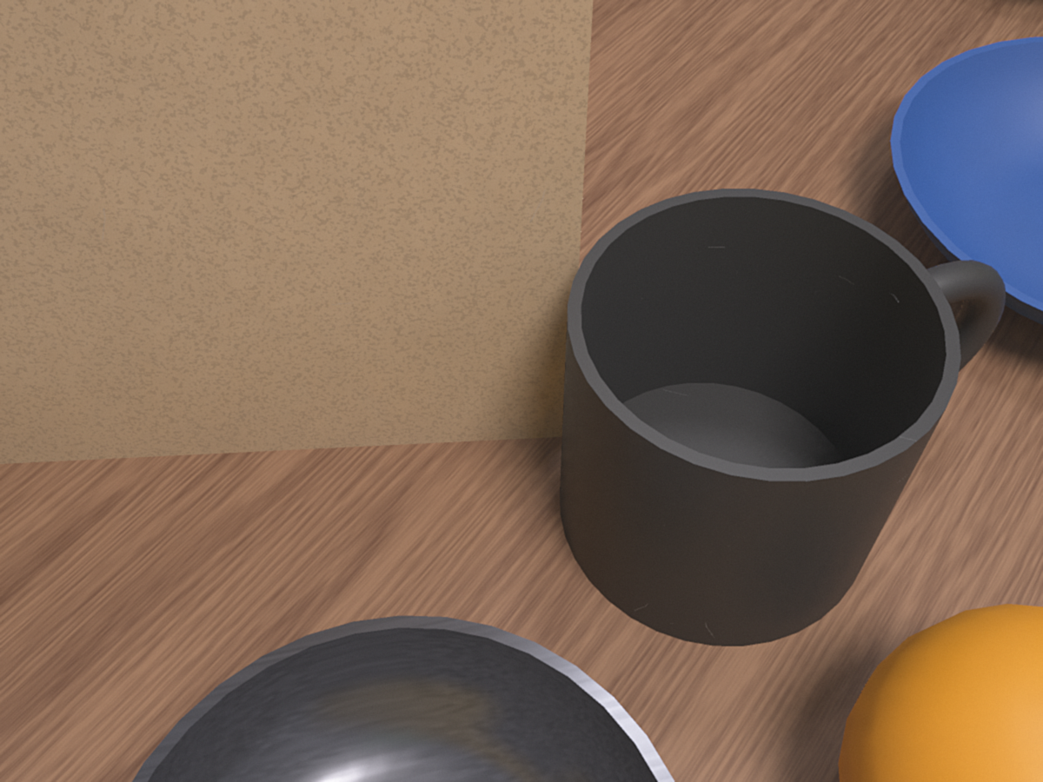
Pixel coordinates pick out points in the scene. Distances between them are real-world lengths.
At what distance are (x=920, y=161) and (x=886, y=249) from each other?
0.415 feet

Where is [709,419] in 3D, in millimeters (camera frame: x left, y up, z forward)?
(-55, -8, 305)

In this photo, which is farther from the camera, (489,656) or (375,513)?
(375,513)

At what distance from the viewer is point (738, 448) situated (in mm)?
298

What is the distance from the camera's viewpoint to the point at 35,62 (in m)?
0.198

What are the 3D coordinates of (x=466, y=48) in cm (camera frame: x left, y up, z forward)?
(1.1, 6.6, 20.1)

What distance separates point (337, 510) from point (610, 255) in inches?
4.22

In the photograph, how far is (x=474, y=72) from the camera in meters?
0.206

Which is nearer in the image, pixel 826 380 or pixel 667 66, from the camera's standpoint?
pixel 826 380

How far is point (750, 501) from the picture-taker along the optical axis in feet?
0.693

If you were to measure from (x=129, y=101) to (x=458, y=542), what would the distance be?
0.140m

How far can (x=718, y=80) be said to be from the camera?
411 millimetres

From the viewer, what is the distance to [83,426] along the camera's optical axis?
290 mm

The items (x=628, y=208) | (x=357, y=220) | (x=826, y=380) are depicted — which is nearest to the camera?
(x=357, y=220)

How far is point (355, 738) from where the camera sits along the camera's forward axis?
243mm

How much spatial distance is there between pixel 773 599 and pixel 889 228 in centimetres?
16.8

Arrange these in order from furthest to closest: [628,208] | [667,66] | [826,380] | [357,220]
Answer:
[667,66], [628,208], [826,380], [357,220]

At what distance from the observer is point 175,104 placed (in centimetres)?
20.8

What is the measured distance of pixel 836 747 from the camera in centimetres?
25.0

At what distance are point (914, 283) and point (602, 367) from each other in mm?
83

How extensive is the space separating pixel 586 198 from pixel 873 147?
0.111m

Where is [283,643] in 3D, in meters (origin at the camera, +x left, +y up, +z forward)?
(0.061, -0.065, 0.267)
